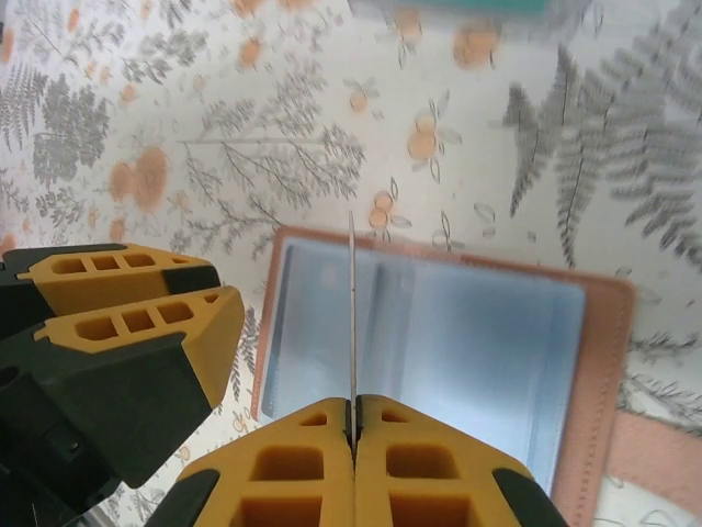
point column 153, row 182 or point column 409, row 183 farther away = Point column 153, row 182.
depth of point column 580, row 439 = 0.145 metres.
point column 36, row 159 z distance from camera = 0.432 metres.
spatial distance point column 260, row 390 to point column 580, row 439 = 0.156 metres.
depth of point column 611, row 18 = 0.145 metres.
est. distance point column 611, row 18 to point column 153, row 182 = 0.281 metres.
